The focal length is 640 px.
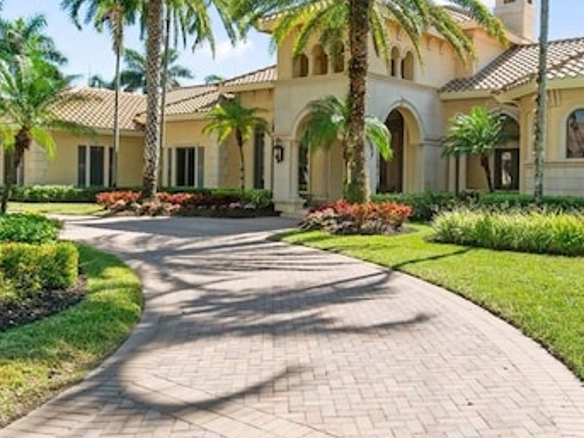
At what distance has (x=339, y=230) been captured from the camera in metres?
17.9

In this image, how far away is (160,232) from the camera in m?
19.5

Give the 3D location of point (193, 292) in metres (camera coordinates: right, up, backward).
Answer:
(-1.54, -1.15, -10.47)

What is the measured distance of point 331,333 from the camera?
25.6ft

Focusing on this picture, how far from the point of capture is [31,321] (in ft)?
26.5

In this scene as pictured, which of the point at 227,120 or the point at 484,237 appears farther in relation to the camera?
the point at 227,120

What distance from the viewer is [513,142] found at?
79.0 ft

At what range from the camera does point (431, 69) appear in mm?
26309

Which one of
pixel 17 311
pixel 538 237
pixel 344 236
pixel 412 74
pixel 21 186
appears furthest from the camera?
pixel 21 186

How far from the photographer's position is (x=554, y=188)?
2005 centimetres

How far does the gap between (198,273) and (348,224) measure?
6725mm

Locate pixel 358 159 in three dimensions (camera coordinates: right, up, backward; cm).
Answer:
(199, 178, -1876)

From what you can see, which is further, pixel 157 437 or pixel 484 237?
pixel 484 237

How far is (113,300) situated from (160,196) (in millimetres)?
18693

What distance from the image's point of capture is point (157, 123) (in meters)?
26.3

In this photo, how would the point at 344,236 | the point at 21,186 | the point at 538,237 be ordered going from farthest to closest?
1. the point at 21,186
2. the point at 344,236
3. the point at 538,237

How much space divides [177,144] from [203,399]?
30061mm

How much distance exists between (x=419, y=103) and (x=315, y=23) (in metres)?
6.47

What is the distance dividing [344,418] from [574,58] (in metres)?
19.4

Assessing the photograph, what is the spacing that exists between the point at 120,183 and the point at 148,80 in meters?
13.9

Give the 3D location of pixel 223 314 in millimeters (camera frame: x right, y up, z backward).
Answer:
(-899, -1281, -8884)

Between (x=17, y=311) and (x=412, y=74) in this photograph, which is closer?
(x=17, y=311)

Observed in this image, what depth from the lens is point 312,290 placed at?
34.4 feet
